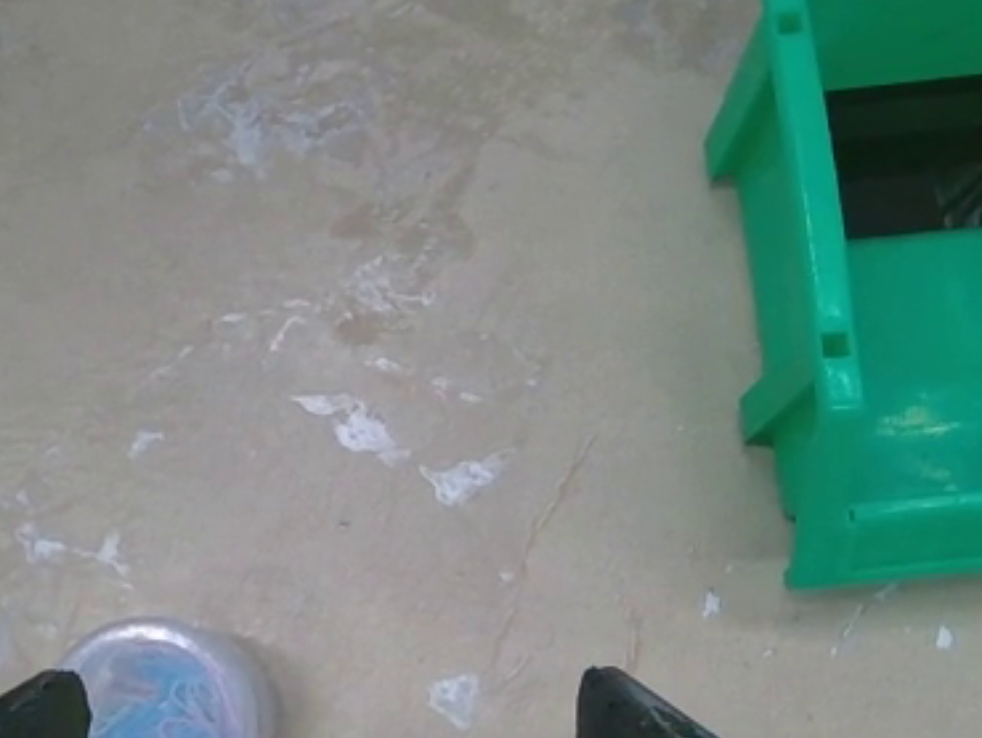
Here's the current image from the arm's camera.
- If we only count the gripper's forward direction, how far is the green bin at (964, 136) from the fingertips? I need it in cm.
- The green bin is 23.8 cm ahead.
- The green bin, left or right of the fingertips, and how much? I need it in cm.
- From here, 20.1 cm right.
